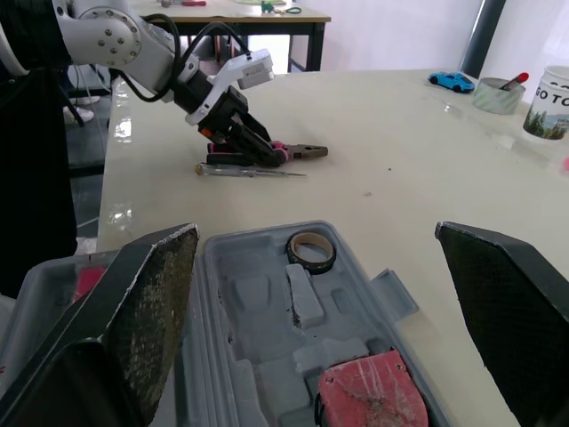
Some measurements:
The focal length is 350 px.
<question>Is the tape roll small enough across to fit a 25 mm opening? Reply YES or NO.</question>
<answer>NO</answer>
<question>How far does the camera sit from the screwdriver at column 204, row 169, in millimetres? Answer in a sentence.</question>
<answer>Measured from the camera, the screwdriver at column 204, row 169 is 413 mm away.</answer>
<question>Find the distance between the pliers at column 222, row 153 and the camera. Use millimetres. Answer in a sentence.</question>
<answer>From the lens, the pliers at column 222, row 153 is about 418 mm away.</answer>
